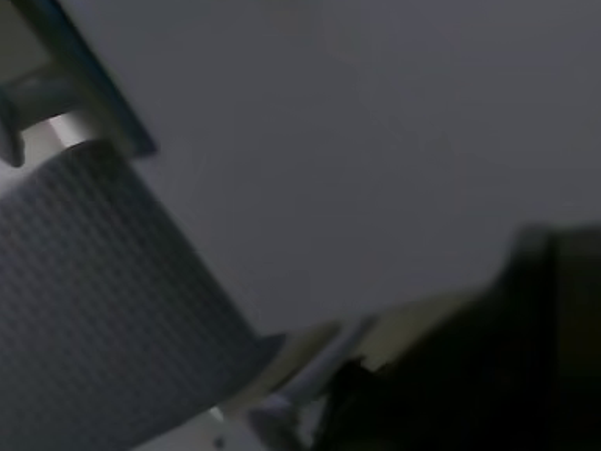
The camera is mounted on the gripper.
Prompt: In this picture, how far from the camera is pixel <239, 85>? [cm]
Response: 41.7 cm

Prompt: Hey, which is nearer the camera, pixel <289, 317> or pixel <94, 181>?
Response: pixel <289, 317>

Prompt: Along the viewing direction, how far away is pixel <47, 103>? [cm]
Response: 144.1 cm

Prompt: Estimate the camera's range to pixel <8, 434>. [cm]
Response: 142.4 cm

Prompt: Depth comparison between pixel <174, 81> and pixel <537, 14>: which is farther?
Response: pixel <174, 81>

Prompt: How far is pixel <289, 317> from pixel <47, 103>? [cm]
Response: 94.1 cm

